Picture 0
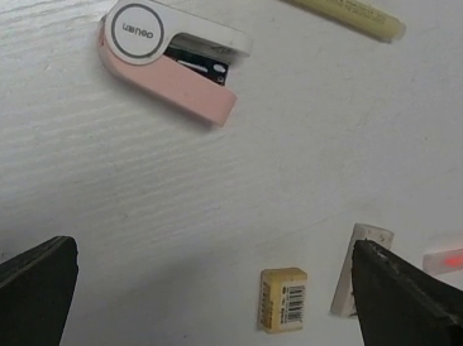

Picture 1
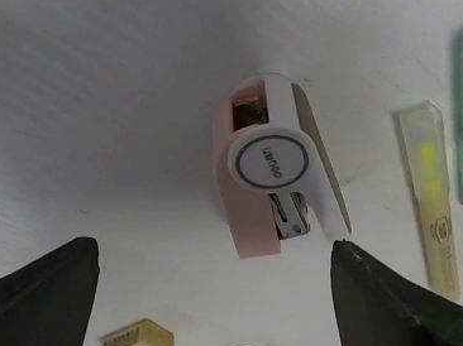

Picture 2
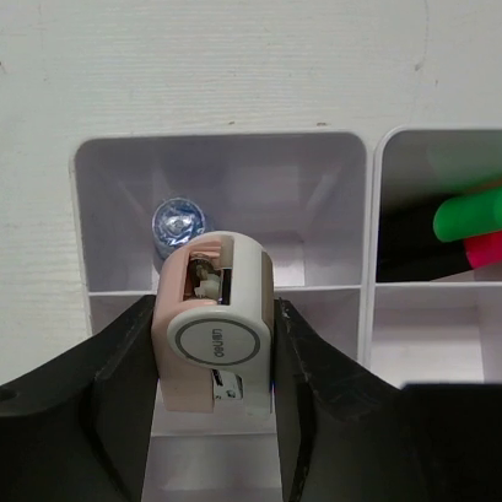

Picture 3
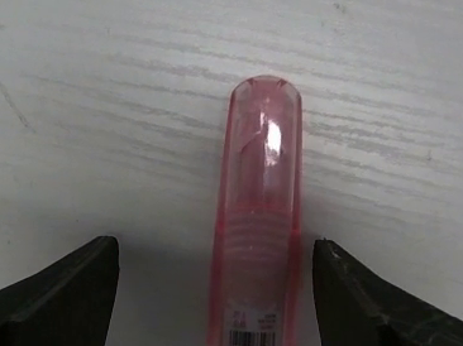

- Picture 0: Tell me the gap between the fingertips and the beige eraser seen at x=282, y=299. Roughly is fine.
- 5 in
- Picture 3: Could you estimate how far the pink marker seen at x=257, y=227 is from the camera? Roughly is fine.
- 6 in
